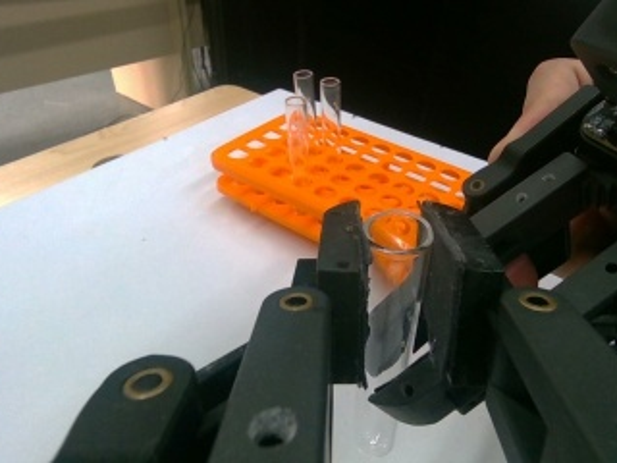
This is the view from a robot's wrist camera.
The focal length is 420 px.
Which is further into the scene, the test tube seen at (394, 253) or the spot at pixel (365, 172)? The spot at pixel (365, 172)
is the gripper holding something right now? yes, it is
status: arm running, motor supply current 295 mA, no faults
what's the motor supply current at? the motor supply current is at 295 mA.
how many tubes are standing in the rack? there are three tubes in the rack.
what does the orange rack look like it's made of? plastic
